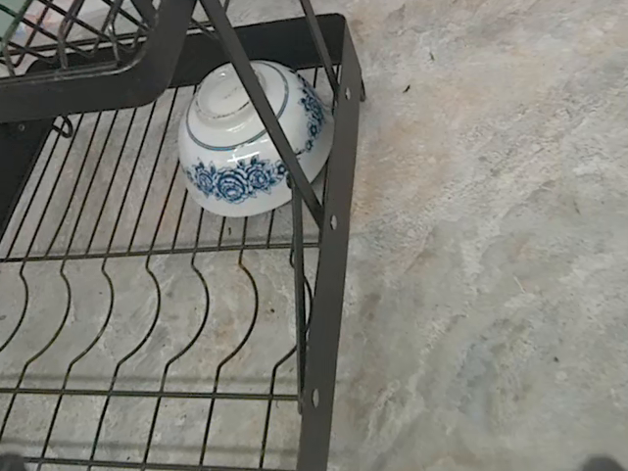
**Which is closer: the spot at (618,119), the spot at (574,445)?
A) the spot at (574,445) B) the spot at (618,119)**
A

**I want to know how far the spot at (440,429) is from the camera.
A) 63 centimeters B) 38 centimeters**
B

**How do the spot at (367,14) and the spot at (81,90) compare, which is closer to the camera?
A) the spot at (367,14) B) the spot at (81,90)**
B

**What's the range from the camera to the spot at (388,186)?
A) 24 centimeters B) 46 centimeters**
B

